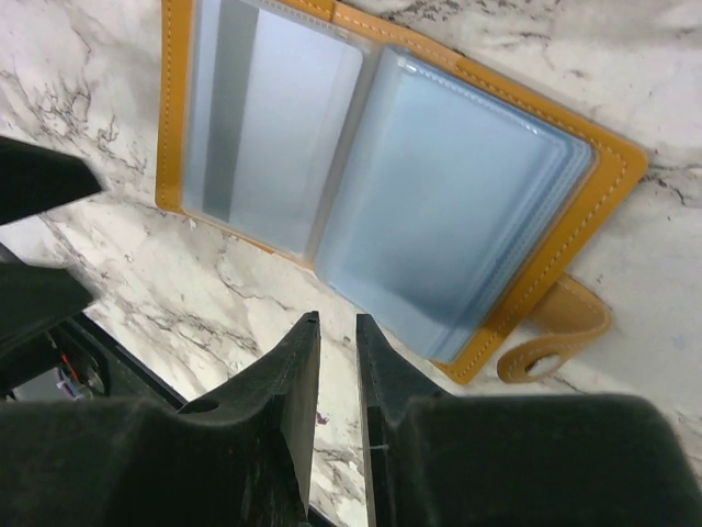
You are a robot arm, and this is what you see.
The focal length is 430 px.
Operator: From this vantage point, how far off is pixel [320, 443]?
[A] 19.0 inches [B] 10.1 inches
Robot: [B] 10.1 inches
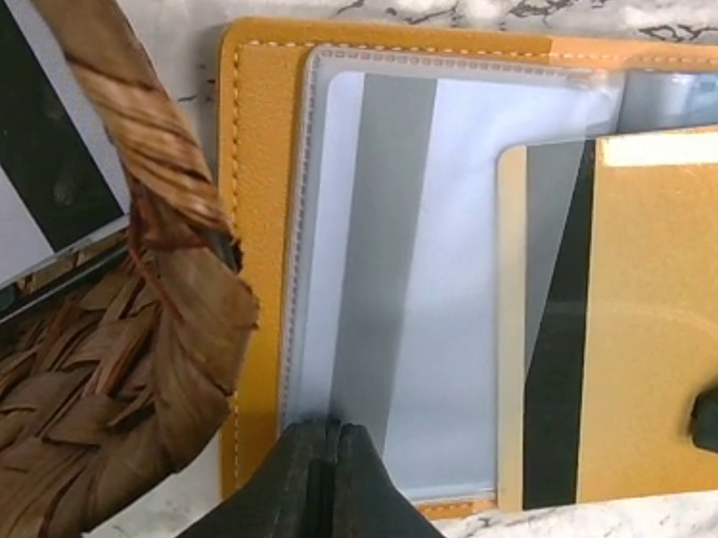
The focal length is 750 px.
Operator: From this vantage point, how far off is pixel [232, 90]?
[A] 5.0 inches [B] 1.4 inches [C] 3.2 inches [D] 2.1 inches
Robot: [A] 5.0 inches
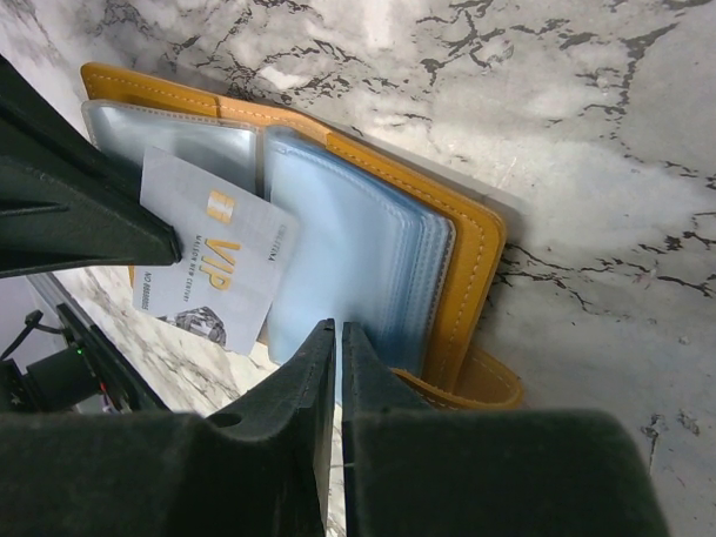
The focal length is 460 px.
Operator: From this vantage point, how far off is pixel [318, 39]?
[A] 4.9 inches [B] 10.0 inches
Robot: [A] 4.9 inches
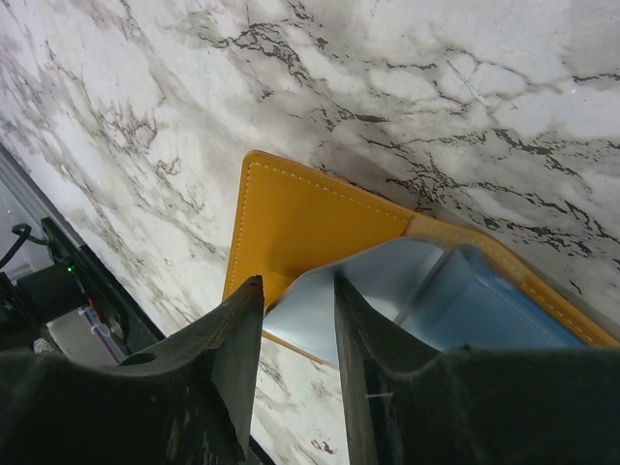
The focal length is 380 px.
Operator: From this vantage point, how far off is pixel [201, 170]?
[A] 8.6 inches [B] 4.0 inches [C] 1.9 inches
Robot: [A] 8.6 inches
